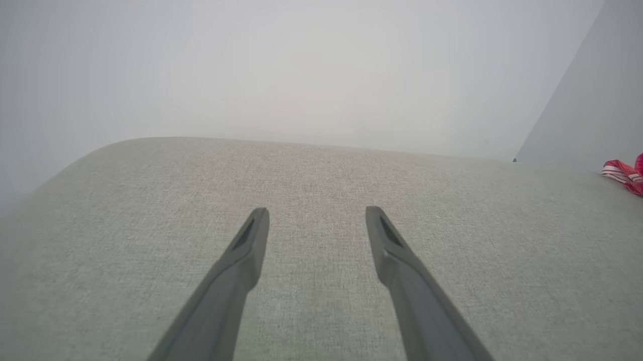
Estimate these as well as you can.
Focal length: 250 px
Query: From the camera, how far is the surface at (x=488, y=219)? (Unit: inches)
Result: 9.7 in
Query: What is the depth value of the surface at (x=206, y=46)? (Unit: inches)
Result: 17.9 in
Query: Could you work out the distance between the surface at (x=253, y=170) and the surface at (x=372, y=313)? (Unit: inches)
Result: 7.6 in
